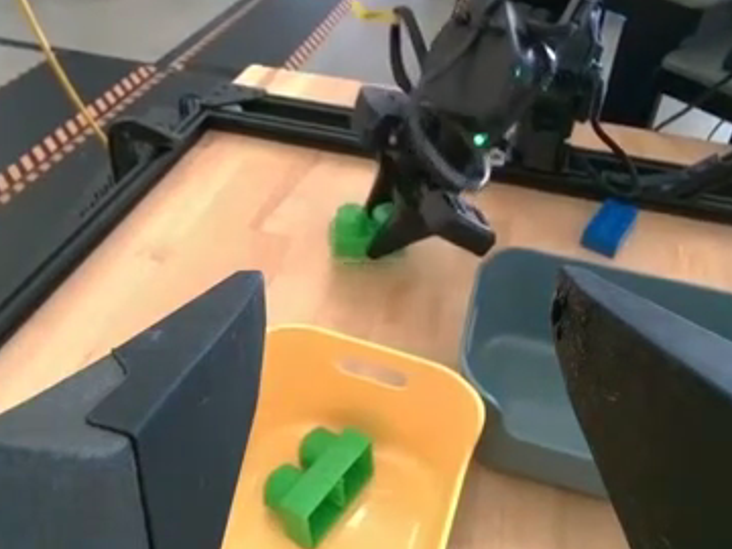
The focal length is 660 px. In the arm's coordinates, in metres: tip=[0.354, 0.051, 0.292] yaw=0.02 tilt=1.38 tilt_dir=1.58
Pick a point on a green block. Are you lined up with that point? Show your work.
Green block: at (310, 493)
Going straight down, the gripper lands: below the image
Offset right in the image ~ -0.021 m
Offset up in the image ~ 0.144 m
Image right, in the arm's axes = (cos(yaw), sin(yaw)) = (cos(0.02), sin(0.02)) = (1.000, 0.020)
Image up, in the arm's axes = (-sin(yaw), cos(yaw)) = (-0.020, 1.000)
Move = offset right * image right + offset up * image up = -0.021 * (1.000, 0.020) + 0.144 * (-0.020, 1.000) = (-0.024, 0.144) m
Target = tip + move = (0.354, 0.051) + (-0.024, 0.144) = (0.330, 0.195) m
Length of the move = sqrt((-0.024)**2 + 0.144**2) = 0.146 m
Lined up (within 0.02 m)? 0.146 >= 0.02, so no
